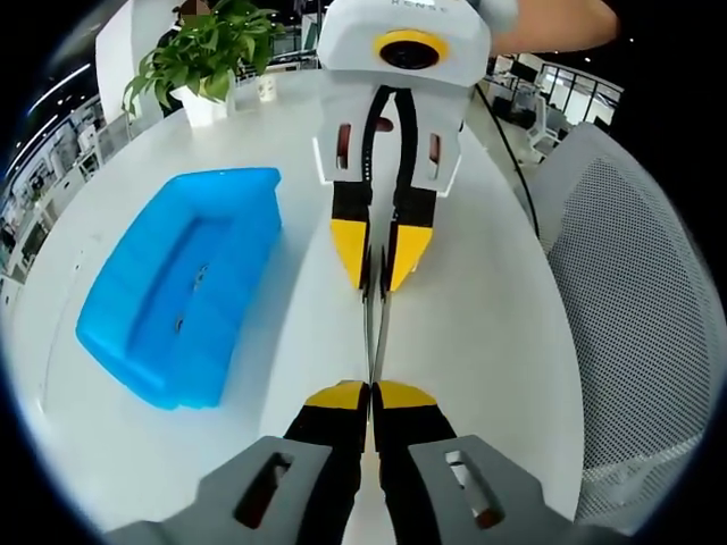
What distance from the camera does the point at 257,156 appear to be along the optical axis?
274 millimetres

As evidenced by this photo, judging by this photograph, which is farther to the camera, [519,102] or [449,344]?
[519,102]

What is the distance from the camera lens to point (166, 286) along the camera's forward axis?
0.14m

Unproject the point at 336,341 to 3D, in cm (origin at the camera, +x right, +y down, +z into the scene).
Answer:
(-1.9, 4.0, 13.8)

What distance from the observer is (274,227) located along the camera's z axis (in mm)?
171

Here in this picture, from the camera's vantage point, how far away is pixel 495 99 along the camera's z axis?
10.777ft

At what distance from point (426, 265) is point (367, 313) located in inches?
2.41

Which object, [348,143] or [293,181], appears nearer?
[348,143]

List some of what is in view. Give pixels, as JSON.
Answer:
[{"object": "mesh chair", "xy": [636, 285]}]

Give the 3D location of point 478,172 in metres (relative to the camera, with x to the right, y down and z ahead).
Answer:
(0.152, -0.139, 0.284)

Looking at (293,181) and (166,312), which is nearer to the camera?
(166,312)

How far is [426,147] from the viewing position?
4.56 inches

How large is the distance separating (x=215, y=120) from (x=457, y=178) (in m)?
0.57

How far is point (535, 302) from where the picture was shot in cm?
16.2

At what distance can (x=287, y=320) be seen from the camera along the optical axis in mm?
143

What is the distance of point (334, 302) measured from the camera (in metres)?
0.15

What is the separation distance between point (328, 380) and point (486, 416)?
0.10m

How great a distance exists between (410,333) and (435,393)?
4.1 cm
